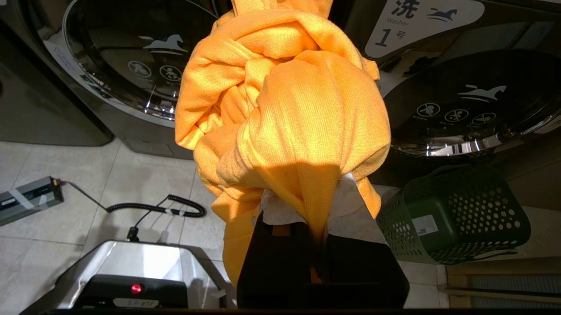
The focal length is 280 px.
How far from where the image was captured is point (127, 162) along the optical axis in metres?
1.140

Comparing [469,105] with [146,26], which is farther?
[469,105]

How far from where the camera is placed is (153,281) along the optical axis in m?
0.778

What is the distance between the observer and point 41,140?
42.97 inches

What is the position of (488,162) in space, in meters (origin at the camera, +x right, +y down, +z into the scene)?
(0.679, 0.018, 0.937)

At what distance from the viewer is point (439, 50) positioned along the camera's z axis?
1.723ft

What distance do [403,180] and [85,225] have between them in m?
1.199

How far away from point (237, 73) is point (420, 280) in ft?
3.838

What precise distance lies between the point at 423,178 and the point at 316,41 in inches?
34.80

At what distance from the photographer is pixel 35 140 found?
1093mm

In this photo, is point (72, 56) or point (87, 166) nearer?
point (72, 56)

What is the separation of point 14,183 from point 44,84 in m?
0.539

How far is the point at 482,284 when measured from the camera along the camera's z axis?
3.052 ft

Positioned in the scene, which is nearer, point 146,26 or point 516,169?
point 146,26

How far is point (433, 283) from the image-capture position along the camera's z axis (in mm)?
1079

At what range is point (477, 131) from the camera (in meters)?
0.772

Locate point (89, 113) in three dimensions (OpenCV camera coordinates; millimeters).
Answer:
(-667, -151, 981)
